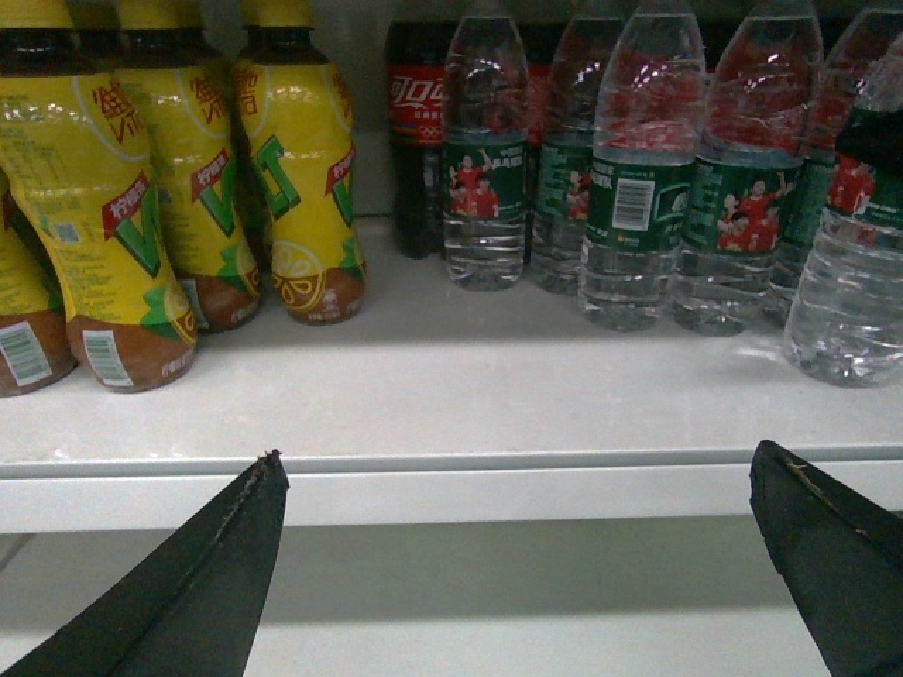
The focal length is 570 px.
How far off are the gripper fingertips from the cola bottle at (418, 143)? The gap is 16 inches.
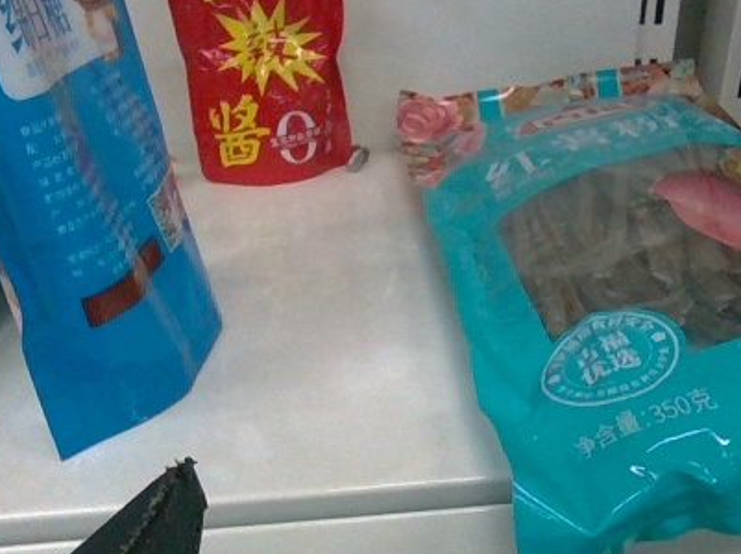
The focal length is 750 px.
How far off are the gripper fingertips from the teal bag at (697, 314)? The gap is 6 inches.
